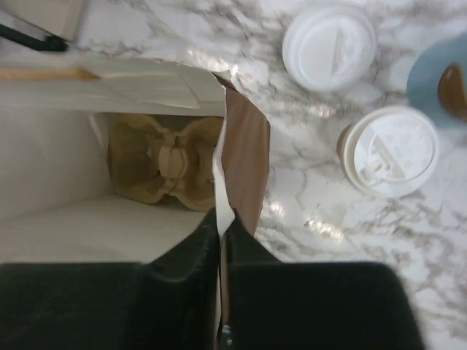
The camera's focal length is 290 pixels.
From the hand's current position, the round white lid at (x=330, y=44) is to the right.
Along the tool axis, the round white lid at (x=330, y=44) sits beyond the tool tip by 228 mm.
